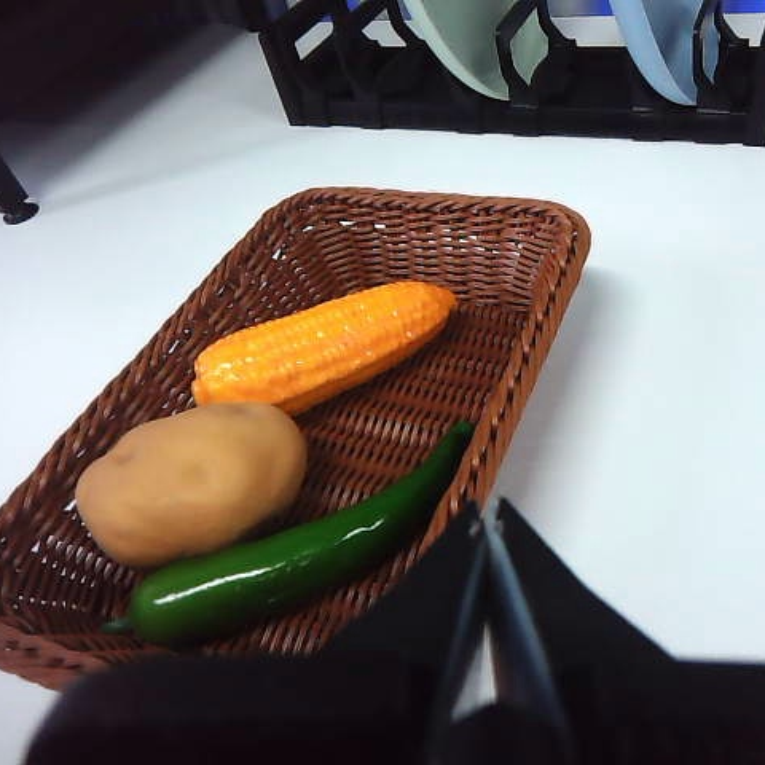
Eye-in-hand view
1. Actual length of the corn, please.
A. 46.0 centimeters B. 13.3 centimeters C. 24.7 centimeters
B.
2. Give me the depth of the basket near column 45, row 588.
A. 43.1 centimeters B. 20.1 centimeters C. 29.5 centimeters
C.
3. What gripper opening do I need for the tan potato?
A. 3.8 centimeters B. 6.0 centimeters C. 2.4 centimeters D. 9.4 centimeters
B.
